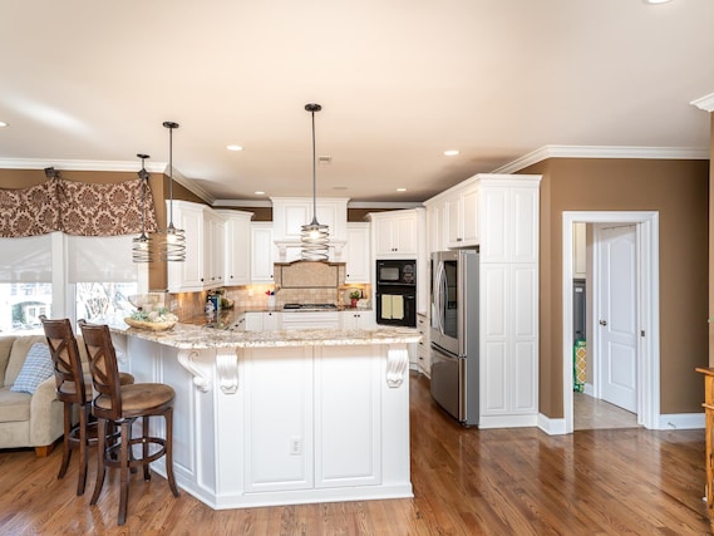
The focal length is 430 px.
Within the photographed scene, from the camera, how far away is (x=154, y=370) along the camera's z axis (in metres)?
3.14

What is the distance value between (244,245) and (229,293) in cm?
92

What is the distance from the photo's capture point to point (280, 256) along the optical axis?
21.4 ft

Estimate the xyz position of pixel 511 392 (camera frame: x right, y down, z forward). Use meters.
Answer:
(1.47, 1.19, 4.16)

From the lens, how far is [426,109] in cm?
296

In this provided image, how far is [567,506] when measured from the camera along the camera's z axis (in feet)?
9.03

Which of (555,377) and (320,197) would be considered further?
(320,197)

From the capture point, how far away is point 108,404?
8.44ft

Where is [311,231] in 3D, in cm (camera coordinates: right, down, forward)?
(-29, -23, 275)

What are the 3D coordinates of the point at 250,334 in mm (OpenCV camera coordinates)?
(-671, 417, 2687)

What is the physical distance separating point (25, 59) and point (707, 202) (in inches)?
209

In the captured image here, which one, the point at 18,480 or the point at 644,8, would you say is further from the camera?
the point at 18,480

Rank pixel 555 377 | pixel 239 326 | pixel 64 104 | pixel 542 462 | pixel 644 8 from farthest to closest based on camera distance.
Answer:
1. pixel 239 326
2. pixel 555 377
3. pixel 542 462
4. pixel 64 104
5. pixel 644 8

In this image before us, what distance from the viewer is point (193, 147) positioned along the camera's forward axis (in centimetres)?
379

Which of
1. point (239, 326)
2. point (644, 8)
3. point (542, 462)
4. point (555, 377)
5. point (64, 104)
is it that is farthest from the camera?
point (239, 326)

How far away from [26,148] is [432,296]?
4181 mm

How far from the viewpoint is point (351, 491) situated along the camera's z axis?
279 cm

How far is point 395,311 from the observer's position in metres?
6.23

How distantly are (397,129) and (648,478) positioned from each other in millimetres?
3137

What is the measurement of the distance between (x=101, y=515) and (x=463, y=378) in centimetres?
302

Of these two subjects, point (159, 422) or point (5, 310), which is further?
point (5, 310)

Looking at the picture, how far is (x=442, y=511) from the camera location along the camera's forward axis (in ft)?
8.76

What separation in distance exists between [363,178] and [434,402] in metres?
2.71
